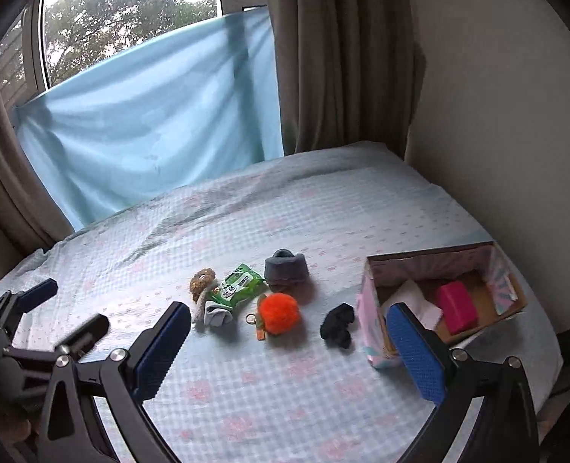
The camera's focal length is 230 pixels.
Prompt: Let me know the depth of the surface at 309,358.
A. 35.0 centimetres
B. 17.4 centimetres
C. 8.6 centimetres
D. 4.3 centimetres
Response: A. 35.0 centimetres

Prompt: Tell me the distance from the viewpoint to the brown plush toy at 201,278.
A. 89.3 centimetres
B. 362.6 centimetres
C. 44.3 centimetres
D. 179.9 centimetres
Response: C. 44.3 centimetres

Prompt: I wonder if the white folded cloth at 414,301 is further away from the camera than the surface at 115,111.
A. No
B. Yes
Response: A. No

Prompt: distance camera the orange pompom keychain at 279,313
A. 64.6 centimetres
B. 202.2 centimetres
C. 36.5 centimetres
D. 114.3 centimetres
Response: C. 36.5 centimetres

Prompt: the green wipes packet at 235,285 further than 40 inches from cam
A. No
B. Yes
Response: A. No

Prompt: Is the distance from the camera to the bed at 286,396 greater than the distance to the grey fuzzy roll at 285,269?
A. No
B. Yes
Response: A. No

